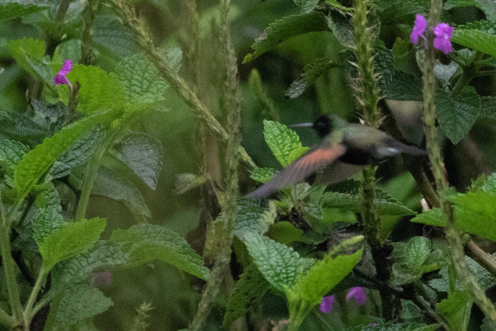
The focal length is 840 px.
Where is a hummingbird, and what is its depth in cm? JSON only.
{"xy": [337, 153], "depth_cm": 44.2}
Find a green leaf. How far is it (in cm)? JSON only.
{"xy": [52, 152], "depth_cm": 40.0}
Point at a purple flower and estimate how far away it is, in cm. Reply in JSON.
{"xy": [443, 37], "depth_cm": 42.2}
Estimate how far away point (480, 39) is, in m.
0.429
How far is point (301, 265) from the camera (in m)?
0.411
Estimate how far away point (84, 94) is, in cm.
43.6
